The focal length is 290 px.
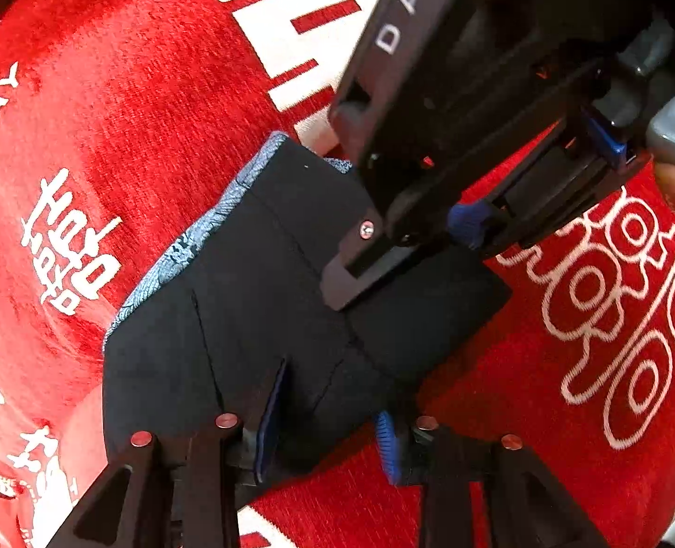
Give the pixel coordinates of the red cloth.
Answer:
(106, 115)

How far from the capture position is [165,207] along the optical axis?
9.13 inches

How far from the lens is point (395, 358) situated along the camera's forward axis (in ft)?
0.347

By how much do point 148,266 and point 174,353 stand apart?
128 mm

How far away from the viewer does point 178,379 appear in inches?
6.20

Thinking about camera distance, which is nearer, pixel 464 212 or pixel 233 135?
pixel 464 212

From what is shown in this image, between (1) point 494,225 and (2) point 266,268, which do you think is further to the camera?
(2) point 266,268

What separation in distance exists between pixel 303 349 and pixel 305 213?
8.0 cm

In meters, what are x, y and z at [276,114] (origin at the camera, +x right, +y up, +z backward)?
(-0.055, 0.149, -0.233)

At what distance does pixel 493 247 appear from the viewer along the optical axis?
103 millimetres

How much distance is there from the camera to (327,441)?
10.8 cm

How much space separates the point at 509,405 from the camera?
0.409ft

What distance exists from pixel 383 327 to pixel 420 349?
17mm

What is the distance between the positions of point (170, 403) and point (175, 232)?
0.164m

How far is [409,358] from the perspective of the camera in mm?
104

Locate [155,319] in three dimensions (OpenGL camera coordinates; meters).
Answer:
(-0.143, -0.034, -0.191)

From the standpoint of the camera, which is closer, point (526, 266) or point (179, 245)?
point (526, 266)

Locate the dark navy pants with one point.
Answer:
[253, 311]

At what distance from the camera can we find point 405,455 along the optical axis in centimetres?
7.1
